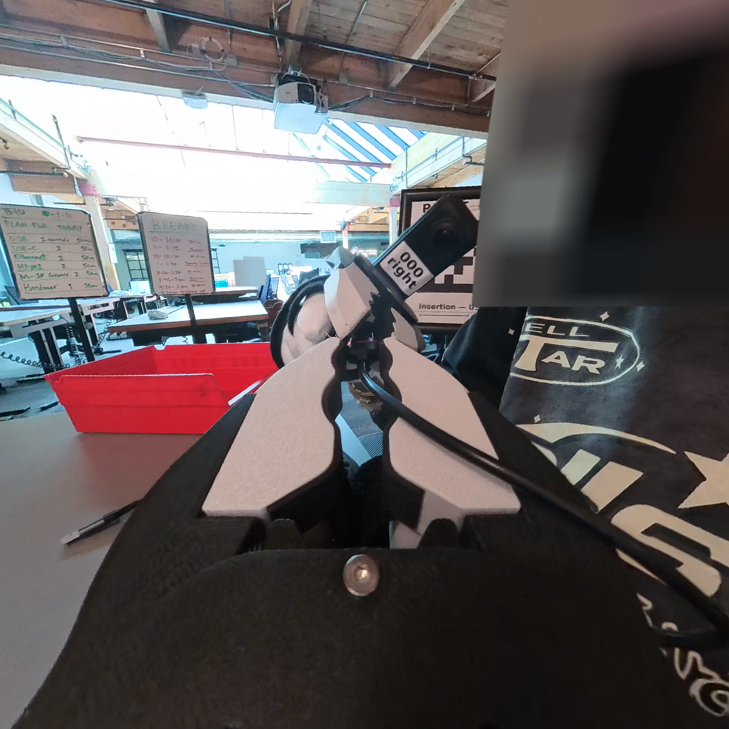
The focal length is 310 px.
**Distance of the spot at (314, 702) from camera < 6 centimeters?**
yep

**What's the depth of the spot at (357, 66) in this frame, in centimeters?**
358 centimeters

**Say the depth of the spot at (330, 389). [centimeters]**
10 centimeters

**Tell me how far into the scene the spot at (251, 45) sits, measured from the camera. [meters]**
3.24 meters

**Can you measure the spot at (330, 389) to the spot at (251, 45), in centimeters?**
477 centimeters

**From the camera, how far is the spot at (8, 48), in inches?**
107 inches

